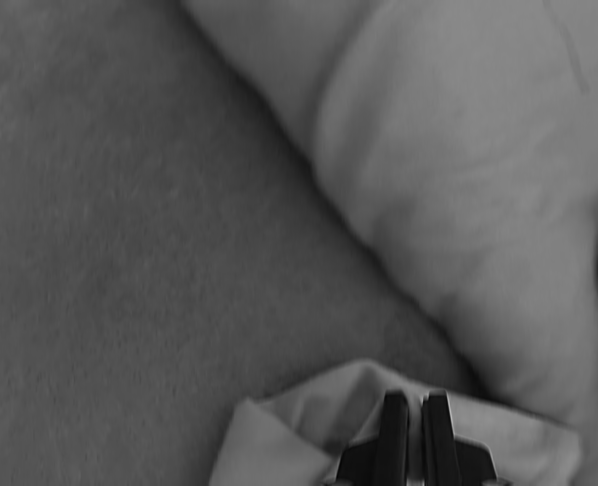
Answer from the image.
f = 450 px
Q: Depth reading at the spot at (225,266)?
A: Approximately 13.9 cm
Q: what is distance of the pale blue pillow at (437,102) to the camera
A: Approximately 12.0 cm
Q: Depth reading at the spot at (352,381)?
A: Approximately 13.6 cm
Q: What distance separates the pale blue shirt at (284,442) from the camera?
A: Approximately 12.4 cm
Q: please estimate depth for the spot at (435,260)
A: Approximately 13.6 cm
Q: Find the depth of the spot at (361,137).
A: Approximately 12.4 cm
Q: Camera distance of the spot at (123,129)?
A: Approximately 12.9 cm
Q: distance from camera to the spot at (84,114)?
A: Approximately 12.4 cm
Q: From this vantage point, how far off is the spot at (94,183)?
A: Approximately 12.4 cm
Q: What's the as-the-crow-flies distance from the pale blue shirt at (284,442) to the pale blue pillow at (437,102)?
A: Approximately 11.0 cm
